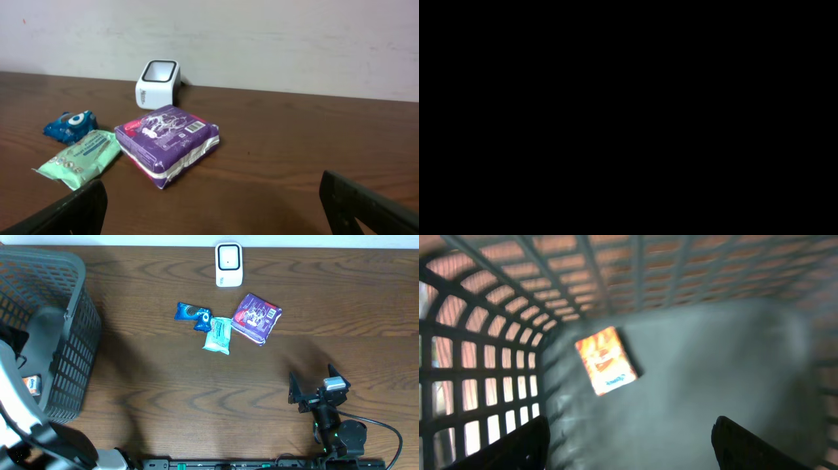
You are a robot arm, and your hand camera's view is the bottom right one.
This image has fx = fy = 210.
the orange packet located at <608, 360> horizontal offset from tool tip: Left: 2.6 centimetres.
